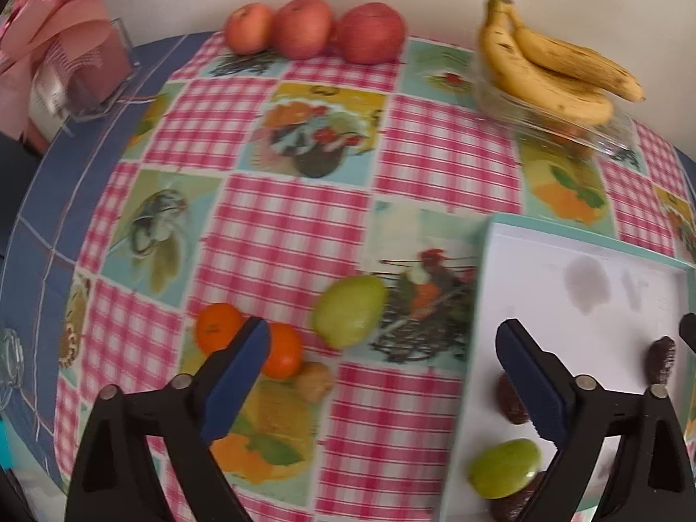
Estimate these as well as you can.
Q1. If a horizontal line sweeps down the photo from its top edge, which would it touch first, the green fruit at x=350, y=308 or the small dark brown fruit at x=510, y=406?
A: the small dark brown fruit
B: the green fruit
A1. B

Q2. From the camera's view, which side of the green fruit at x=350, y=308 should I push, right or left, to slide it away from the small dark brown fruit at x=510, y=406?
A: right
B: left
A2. A

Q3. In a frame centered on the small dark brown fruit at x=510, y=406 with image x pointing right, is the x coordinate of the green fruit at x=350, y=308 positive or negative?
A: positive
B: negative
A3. B

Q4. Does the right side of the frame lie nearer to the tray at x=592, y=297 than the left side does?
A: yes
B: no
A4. A

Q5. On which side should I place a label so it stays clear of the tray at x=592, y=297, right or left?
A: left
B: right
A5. A

